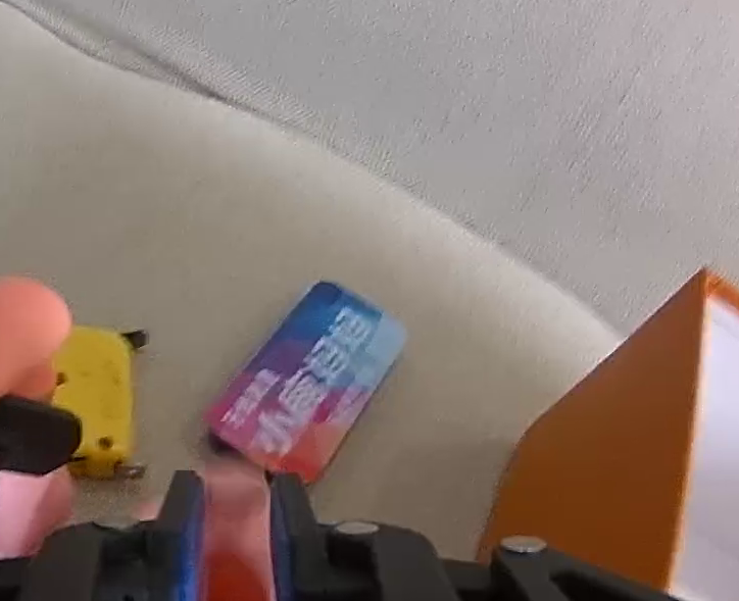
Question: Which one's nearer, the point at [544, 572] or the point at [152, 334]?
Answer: The point at [544, 572] is nearer.

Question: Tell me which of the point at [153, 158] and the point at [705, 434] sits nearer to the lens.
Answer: The point at [705, 434] is closer.

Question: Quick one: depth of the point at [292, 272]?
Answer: The camera is 34.8 cm from the point at [292, 272].

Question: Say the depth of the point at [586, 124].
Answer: I'd estimate 40.6 cm.

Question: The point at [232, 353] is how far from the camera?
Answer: Approximately 30.7 cm.

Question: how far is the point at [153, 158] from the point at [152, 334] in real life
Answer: I'd say 10.9 cm.

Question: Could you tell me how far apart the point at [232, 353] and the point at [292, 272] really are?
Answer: Straight line: 5.7 cm.

